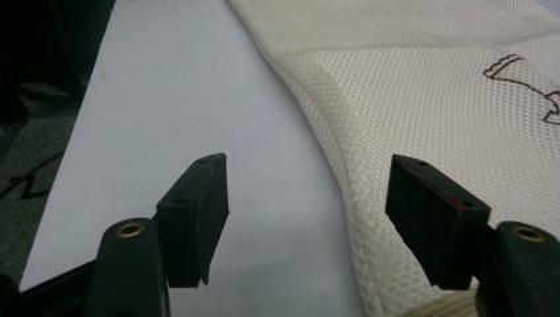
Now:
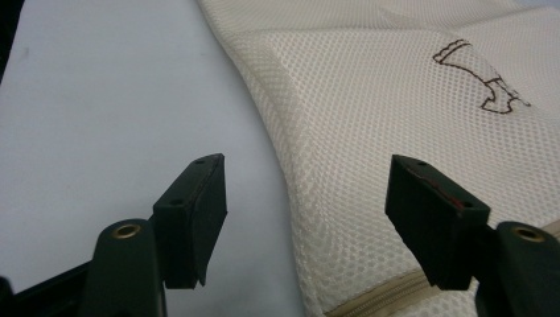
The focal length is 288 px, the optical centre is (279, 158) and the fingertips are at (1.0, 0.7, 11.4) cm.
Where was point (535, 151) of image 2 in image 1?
out of view
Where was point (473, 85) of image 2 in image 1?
[531, 98]
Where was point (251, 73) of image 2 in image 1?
[302, 87]
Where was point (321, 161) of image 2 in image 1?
[374, 169]
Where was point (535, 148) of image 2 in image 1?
out of view
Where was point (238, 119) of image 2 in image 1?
[289, 131]
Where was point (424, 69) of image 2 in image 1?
[474, 84]
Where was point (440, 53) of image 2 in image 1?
[491, 68]
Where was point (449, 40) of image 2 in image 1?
[500, 55]
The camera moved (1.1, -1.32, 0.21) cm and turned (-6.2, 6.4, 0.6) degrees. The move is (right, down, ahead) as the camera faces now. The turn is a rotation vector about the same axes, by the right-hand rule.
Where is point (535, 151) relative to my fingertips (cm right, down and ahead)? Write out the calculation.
Same point in image 1: out of view, so can't triangulate
Depth ≈ 19.0 cm
Right of the camera ≈ 17.1 cm
Down from the camera ≈ -0.5 cm
From the fingertips = (right, down, depth) − fingertips = (17.1, -0.5, 19.0) − (1.0, 0.7, 11.4) = (16.1, -1.2, 7.6) cm
Is that point where the fingertips would close? no
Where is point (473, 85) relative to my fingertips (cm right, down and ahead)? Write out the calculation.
Same point in image 1: (531, 98)
Lens distortion: small
Without the rotation = (531, 98) rotated by (6.2, -6.4, -0.6) degrees = (484, 69)
Disparity in y = 69 − 85 = -16 px
Pixels from centre = 69 − 158 = -89 px
Depth = (focal length × move down − pixels from centre × move ahead) ÷ disparity = (288 × (-1.32) − (-89) × 0.21) ÷ (-16) = (-380.16 − (-18.69)) ÷ (-16) = -361.47 ÷ (-16) = 22.6 cm
Right of the camera ≈ 15.4 cm
Down from the camera ≈ -5.9 cm
From the fingertips = (right, down, depth) − fingertips = (15.4, -5.9, 22.6) − (1.0, 0.7, 11.4) = (14.4, -6.6, 11.2) cm
Is that point where the fingertips would close? no
